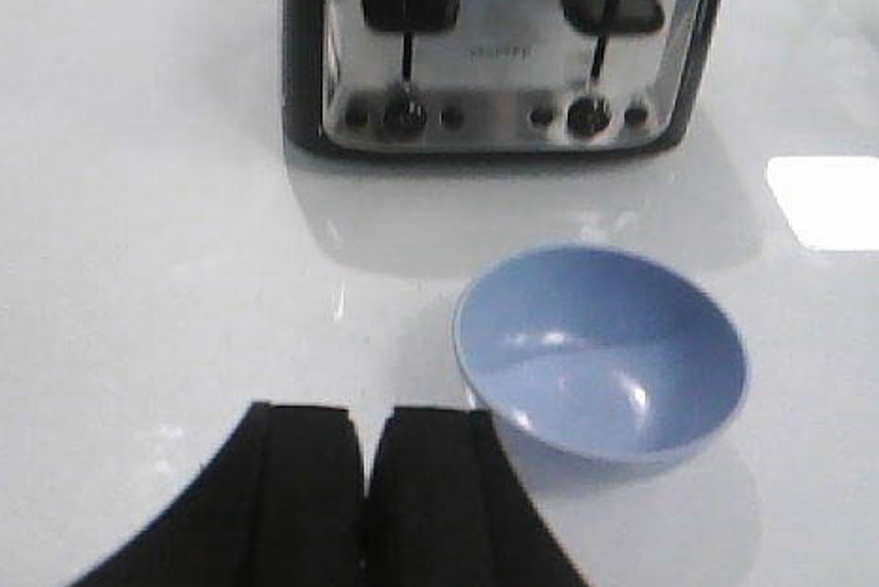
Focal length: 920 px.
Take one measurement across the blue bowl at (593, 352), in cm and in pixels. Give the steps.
Physical size ~ 13.2 cm
Edge pixels: (455, 320), (744, 387)
Size in pixels = sqrt((744 - 455)**2 + (387 - 320)**2) = 297 px
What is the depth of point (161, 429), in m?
0.455
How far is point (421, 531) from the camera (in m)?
0.089
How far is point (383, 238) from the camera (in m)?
0.556
